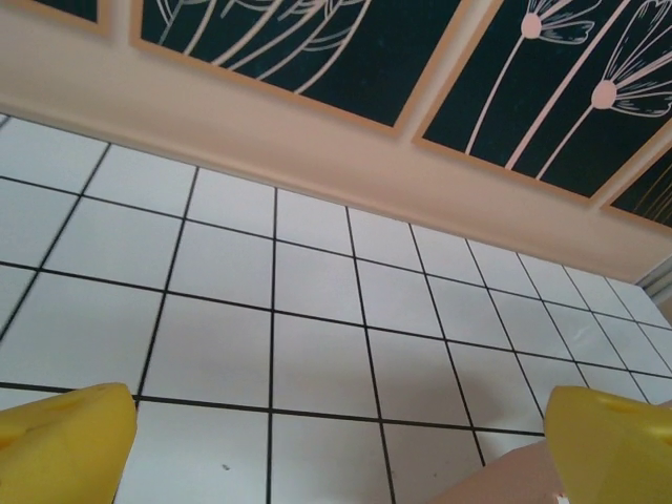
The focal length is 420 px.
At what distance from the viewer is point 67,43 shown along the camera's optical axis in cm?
43.8

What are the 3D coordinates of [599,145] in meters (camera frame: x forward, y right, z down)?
(0.577, 0.372, -0.153)

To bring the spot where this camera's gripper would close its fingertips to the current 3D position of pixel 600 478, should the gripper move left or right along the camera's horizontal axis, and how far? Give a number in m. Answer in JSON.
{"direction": "right", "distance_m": 0.048}

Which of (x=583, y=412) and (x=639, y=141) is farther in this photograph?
(x=639, y=141)

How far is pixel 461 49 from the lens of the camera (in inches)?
18.62

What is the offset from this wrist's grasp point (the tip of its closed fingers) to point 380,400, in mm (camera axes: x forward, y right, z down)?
(286, 41, 100)

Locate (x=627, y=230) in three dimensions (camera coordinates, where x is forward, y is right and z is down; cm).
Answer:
(70.0, 50.0, -4.1)

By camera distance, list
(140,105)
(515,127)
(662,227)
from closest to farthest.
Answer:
(140,105), (515,127), (662,227)

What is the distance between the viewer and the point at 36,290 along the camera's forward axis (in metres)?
0.327

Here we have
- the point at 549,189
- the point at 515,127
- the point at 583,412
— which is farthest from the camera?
the point at 549,189

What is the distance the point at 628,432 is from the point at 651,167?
2.308 ft

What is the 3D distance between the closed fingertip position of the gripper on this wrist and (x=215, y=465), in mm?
243

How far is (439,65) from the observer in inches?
19.07

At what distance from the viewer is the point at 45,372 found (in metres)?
0.290

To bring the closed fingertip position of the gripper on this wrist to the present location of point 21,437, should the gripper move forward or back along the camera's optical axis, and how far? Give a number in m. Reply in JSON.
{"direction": "back", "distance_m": 0.025}

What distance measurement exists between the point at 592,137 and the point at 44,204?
2.177 feet

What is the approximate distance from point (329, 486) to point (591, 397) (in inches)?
10.83

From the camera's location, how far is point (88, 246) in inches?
14.70

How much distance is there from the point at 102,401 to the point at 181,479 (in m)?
0.235

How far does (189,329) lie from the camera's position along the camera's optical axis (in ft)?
1.167

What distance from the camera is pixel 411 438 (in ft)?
1.196

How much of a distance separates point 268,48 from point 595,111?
427 mm

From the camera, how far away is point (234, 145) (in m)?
0.535

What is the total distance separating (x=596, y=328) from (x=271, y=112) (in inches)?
21.67

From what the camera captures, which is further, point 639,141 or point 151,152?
point 639,141

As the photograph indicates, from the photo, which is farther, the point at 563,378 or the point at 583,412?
the point at 563,378

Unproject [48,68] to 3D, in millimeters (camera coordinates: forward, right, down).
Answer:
(454, -315, -205)
